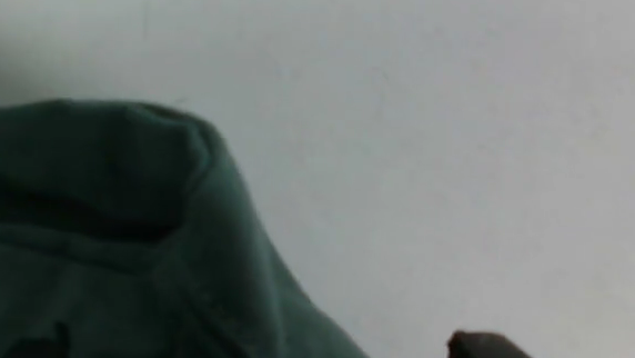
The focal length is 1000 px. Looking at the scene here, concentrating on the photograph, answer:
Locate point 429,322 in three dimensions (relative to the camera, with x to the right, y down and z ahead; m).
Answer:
(0.017, 0.023, 0.163)

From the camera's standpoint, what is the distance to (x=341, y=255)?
0.164 meters

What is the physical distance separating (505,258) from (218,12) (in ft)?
0.205

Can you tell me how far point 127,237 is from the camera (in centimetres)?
15.5

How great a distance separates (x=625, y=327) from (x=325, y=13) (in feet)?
0.226

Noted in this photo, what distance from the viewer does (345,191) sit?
0.166m

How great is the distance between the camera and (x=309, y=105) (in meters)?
0.168

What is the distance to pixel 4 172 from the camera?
0.502ft

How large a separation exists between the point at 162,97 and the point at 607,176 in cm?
7.3

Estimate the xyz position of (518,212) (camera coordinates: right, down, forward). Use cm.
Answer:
(3.2, 0.5, 16.5)

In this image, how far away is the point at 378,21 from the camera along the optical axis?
0.170 meters

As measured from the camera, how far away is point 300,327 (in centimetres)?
15.8

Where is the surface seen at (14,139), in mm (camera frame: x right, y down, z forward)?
(-47, -6, 152)

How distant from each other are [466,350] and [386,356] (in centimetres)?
5.2

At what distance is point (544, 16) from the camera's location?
170mm

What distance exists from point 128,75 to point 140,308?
4.1 centimetres

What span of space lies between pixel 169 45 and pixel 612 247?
0.259 feet

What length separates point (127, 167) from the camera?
154 mm
